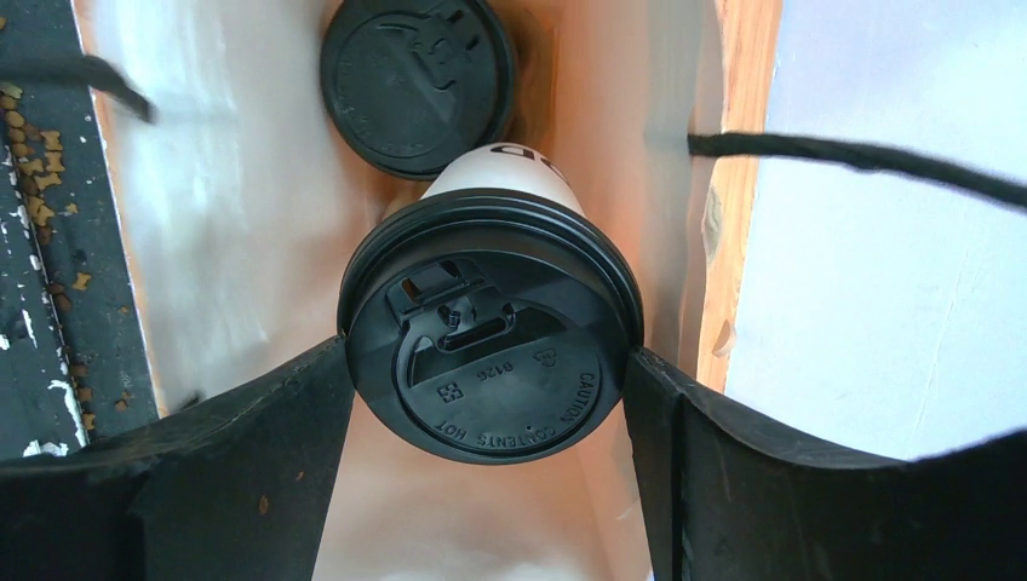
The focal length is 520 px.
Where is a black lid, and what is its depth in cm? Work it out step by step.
Location: (489, 303)
Edge pixels: (339, 326), (641, 326)
Size in the image = 641 - 339 = 302 px
Physical size ≈ 8.2 cm
Distance from the camera = focal length × physical size / size in the image = 520 × 8.2 / 302 = 14.1 cm
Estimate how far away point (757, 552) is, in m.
0.066
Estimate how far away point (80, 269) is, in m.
0.275
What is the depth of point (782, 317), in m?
0.713
